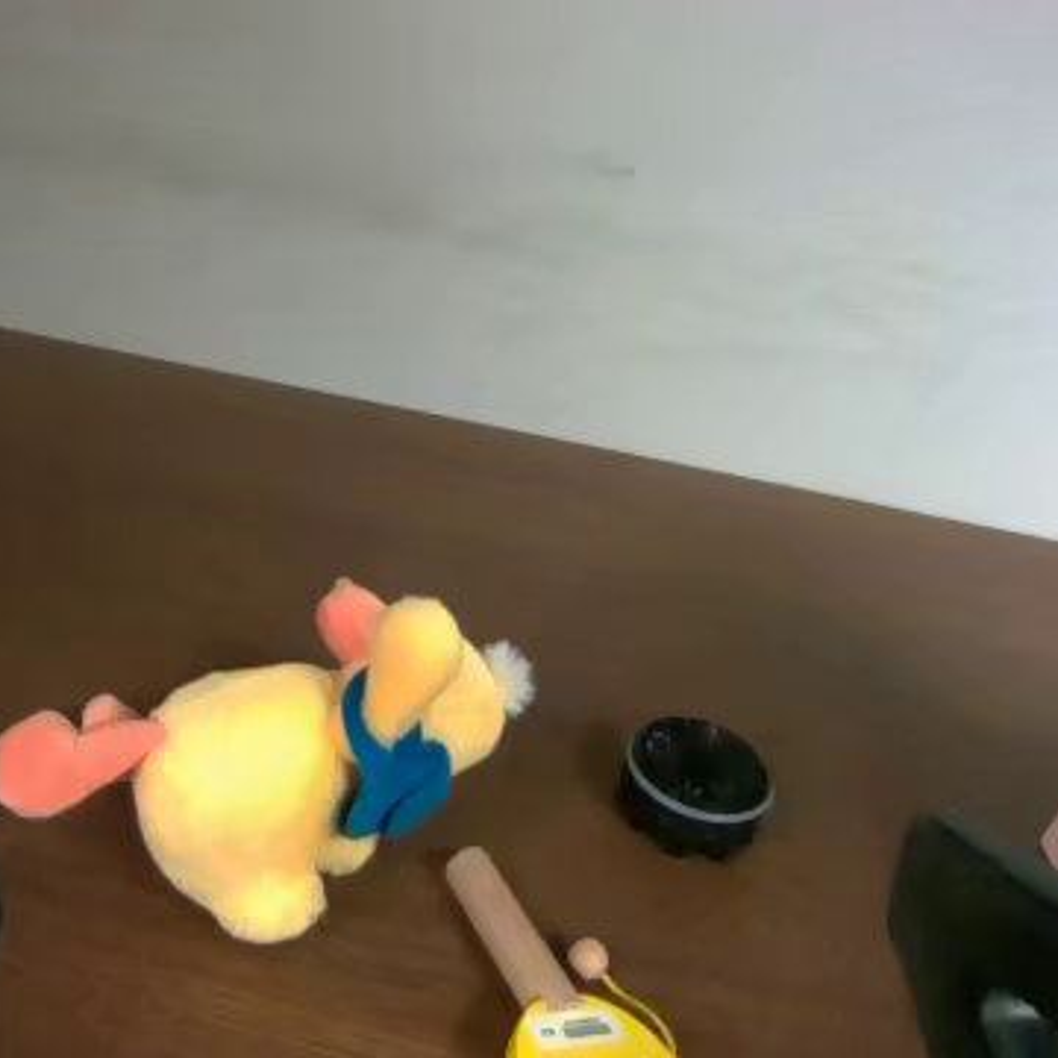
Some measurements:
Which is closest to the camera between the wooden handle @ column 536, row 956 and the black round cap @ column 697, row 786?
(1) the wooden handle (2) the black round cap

(1) the wooden handle

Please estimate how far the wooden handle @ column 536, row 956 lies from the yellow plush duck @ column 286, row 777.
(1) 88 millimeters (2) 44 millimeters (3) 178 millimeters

(1) 88 millimeters

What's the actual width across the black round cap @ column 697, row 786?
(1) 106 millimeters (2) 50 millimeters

(2) 50 millimeters

